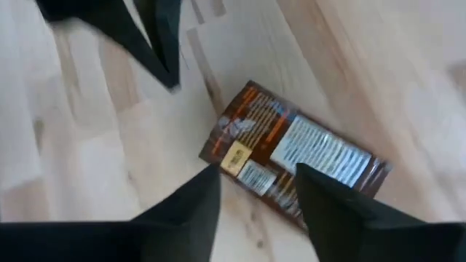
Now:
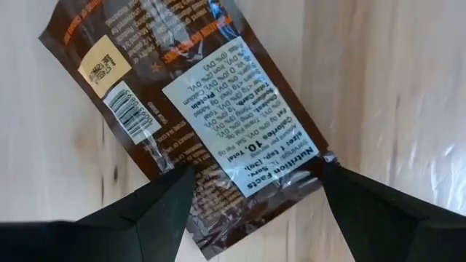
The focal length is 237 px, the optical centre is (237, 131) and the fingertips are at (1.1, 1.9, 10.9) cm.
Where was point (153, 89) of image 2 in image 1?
[265, 156]
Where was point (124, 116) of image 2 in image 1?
[252, 181]
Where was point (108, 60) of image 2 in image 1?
[239, 152]
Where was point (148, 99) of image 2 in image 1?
[265, 162]
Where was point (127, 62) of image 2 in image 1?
[249, 149]
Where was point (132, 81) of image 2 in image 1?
[254, 157]
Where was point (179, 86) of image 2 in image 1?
[278, 151]
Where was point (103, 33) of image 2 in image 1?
[234, 139]
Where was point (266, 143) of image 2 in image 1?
[337, 162]
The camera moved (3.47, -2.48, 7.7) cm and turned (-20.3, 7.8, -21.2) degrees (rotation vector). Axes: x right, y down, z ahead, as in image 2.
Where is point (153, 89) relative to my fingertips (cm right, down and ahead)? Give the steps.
In image 1: (265, 156)
Lens distortion: small
Without the rotation = (265, 156) rotated by (20.3, -7.8, 21.2) degrees = (238, 75)
Disparity in x = 238 - 153 = 85 px
Pixels from centre = 238 - 237 = 1 px
Depth = (focal length * move right - pixels from centre * move ahead) / disparity = (237 * 3.47 - 1 * 7.7) / 85 = (822.39 - 7.7) / 85 = 814.69 / 85 = 9.6 cm
Right of the camera = (x - centre x) * depth / focal length = (153 - 237) * 9.6 / 237 = -3.4 cm
Down from the camera = (y - centre y) * depth / focal length = (89 - 131) * 9.6 / 237 = -1.7 cm
From the fingertips = (right, down, depth) - fingertips = (-3.4, -1.7, 9.6) - (1.1, 1.9, 10.9) = (-4.5, -3.6, -1.3) cm
Would closing now pinch that exact spot? no
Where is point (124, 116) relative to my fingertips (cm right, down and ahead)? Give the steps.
In image 1: (252, 181)
Lens distortion: small
Without the rotation = (252, 181) rotated by (20.3, -7.8, 21.2) degrees = (217, 94)
Disparity in x = 217 - 124 = 93 px
Pixels from centre = 217 - 237 = -20 px
Depth = (focal length * move right - pixels from centre * move ahead) / disparity = (237 * 3.47 - (-20) * 7.7) / 93 = (822.39 - (-154)) / 93 = 976.39 / 93 = 10.5 cm
Right of the camera = (x - centre x) * depth / focal length = (124 - 237) * 10.5 / 237 = -5.0 cm
Down from the camera = (y - centre y) * depth / focal length = (116 - 131) * 10.5 / 237 = -0.7 cm
From the fingertips = (right, down, depth) - fingertips = (-5.0, -0.7, 10.5) - (1.1, 1.9, 10.9) = (-6.1, -2.6, -0.4) cm
Would closing now pinch that exact spot? no
